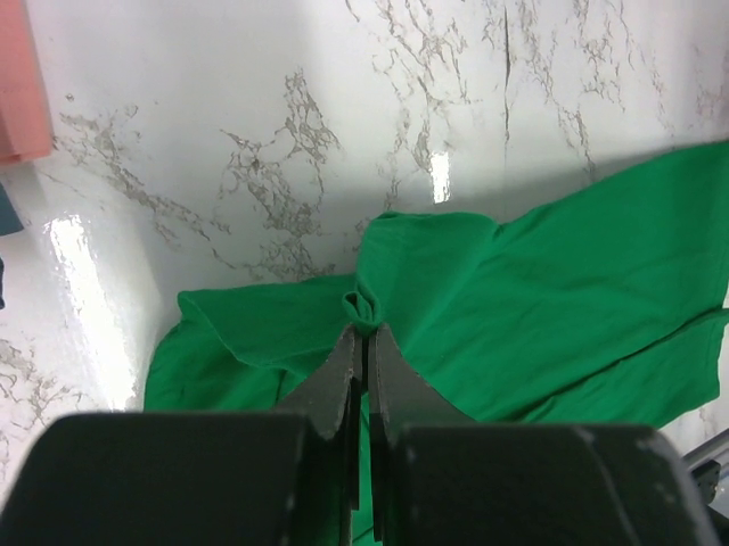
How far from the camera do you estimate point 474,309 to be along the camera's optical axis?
0.347m

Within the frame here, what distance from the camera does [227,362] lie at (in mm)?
264

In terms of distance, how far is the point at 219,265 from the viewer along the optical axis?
10.05 inches

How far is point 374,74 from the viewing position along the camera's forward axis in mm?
268

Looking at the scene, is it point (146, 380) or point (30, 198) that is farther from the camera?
point (146, 380)

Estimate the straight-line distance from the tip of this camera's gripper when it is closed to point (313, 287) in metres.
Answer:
0.133

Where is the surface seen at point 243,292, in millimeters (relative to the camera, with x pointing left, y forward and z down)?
(75, 262, 11)

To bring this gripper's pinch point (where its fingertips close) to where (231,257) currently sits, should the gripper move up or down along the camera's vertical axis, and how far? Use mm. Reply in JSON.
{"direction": "up", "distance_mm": 29}

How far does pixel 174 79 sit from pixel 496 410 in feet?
1.117

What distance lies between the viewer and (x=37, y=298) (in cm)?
22.0

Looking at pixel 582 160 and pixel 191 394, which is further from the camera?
pixel 582 160

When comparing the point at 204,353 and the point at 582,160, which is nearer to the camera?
the point at 204,353

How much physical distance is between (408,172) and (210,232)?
131 mm

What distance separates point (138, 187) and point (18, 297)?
0.257ft

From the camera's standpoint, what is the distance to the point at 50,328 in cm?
22.6

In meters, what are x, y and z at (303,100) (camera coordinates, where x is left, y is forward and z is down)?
(0.038, 0.253, -0.099)

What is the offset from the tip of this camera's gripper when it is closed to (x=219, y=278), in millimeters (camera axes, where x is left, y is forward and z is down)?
(86, 108, -17)

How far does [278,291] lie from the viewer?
0.883ft

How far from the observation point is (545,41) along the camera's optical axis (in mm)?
317

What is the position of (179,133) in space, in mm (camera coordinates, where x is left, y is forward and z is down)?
(99, 230, -73)

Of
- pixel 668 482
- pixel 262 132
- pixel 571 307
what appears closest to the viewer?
pixel 668 482

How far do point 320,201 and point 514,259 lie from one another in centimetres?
16.8

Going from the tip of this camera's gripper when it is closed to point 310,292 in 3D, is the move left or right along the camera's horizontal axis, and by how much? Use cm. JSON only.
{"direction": "left", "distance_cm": 3.5}

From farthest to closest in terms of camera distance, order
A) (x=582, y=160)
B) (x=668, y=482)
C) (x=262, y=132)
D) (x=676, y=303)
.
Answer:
(x=676, y=303) > (x=582, y=160) > (x=262, y=132) > (x=668, y=482)

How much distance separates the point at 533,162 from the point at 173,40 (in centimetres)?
25.5

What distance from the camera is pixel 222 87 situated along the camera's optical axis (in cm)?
23.3

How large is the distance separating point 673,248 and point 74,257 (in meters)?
0.509
